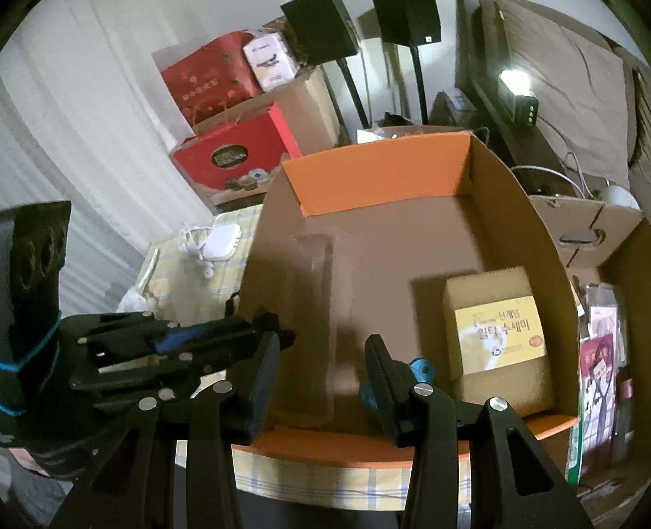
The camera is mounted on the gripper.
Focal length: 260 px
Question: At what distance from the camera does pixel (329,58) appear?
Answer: About 55.2 cm.

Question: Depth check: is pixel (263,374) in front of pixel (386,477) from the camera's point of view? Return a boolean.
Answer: True

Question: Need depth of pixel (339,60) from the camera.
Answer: About 59.9 cm.

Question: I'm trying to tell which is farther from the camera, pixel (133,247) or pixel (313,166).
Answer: Pixel (133,247).

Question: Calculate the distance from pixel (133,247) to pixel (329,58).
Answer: About 69.6 cm.

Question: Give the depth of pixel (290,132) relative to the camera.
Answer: About 65.6 cm.

